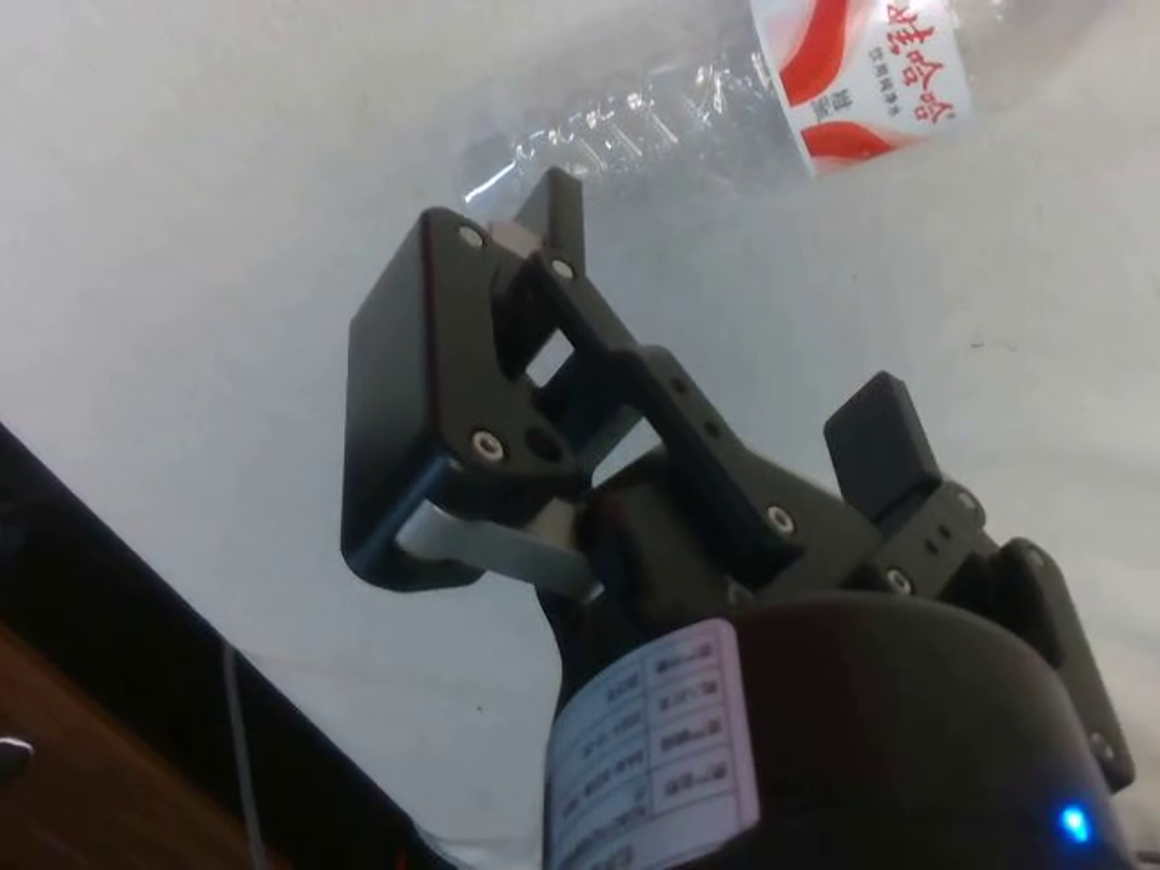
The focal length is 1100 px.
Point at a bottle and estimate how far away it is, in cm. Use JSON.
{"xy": [682, 98], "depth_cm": 38.2}
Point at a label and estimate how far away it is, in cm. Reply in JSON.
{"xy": [867, 71], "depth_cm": 30.4}
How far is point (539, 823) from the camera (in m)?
0.777
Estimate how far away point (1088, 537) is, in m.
0.507
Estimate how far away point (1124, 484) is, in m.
0.483
